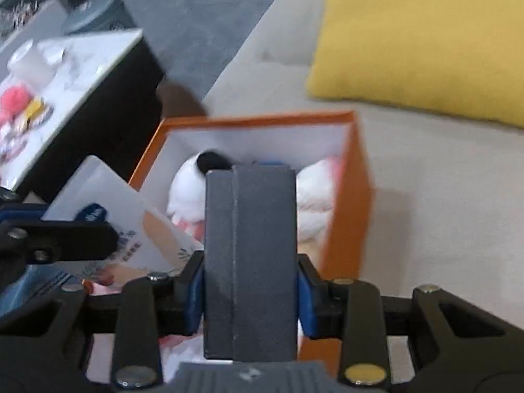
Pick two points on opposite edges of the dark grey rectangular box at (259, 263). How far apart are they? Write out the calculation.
True size ≈ 2.9 cm
Edges: (202, 263), (298, 263)
Apparent size = 298 − 202 = 96 px
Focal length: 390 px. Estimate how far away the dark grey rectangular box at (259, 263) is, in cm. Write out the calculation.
Depth = focal length × true size / apparent size = 390 × 2.9 / 96 = 11.8 cm
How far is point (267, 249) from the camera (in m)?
0.12
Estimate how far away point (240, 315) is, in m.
0.11
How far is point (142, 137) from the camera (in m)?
0.96
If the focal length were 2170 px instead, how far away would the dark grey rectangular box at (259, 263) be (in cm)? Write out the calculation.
Depth = focal length × true size / apparent size = 2170 × 2.9 / 96 = 65.6 cm
